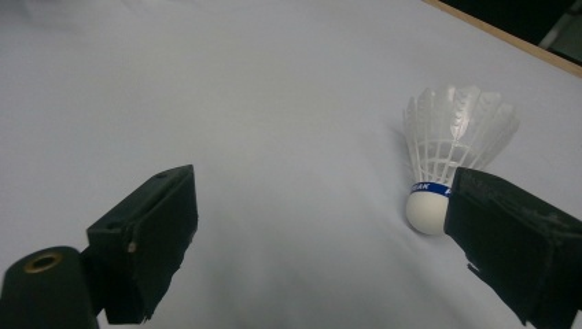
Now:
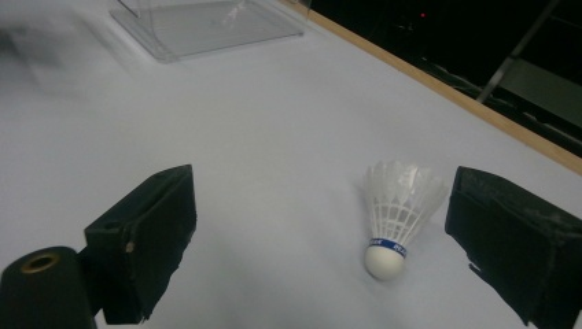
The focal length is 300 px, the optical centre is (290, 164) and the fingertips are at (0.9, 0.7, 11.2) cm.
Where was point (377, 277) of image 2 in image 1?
[420, 231]
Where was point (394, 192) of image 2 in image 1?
[446, 125]
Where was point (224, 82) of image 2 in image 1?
[236, 19]
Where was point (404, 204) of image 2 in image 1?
[459, 139]
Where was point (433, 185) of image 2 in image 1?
[500, 115]
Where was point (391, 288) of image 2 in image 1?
[438, 243]
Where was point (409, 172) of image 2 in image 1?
[467, 98]
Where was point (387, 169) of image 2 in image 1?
[436, 96]
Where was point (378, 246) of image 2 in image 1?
[424, 191]
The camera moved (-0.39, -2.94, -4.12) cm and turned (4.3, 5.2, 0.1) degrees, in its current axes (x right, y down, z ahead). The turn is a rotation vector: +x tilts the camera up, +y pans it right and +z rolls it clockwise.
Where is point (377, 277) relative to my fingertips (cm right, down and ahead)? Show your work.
Same point in image 1: (420, 231)
Lens distortion: small
Corrected for the turn = (420, 231) rotated by (-4.3, -5.2, -0.1) degrees = (391, 252)
Disparity in y = 252 - 277 = -25 px
Pixels from centre = 252 - 164 = 88 px
Depth = (focal length * move down - pixels from centre * move ahead) / disparity = (300 * (-2.94) - 88 * (-4.12)) / (-25) = (-882 - (-362.56)) / (-25) = -519.44 / (-25) = 20.8 cm
Right of the camera = (x - centre x) * depth / focal length = (377 - 290) * 20.8 / 300 = 6.0 cm
Down from the camera = (y - centre y) * depth / focal length = (277 - 164) * 20.8 / 300 = 7.8 cm
Offset = (right, down, depth) - fingertips = (6.0, 7.8, 20.8) - (0.9, 0.7, 11.2) = (5.1, 7.1, 9.6) cm
Would closing now pinch that exact spot? no
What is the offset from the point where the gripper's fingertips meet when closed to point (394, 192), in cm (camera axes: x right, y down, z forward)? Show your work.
Same point in image 1: (446, 125)
Lens distortion: small
Corrected for the turn = (446, 125) rotated by (-4.3, -5.2, -0.1) degrees = (412, 149)
Disparity in y = 149 - 192 = -43 px
Pixels from centre = 149 - 164 = -15 px
Depth = (focal length * move down - pixels from centre * move ahead) / disparity = (300 * (-2.94) - (-15) * (-4.12)) / (-43) = (-882 - 61.8) / (-43) = -943.8 / (-43) = 21.9 cm
Right of the camera = (x - centre x) * depth / focal length = (394 - 290) * 21.9 / 300 = 7.6 cm
Down from the camera = (y - centre y) * depth / focal length = (192 - 164) * 21.9 / 300 = 2.0 cm
Offset = (right, down, depth) - fingertips = (7.6, 2.0, 21.9) - (0.9, 0.7, 11.2) = (6.7, 1.3, 10.7) cm
Would closing now pinch that exact spot? no
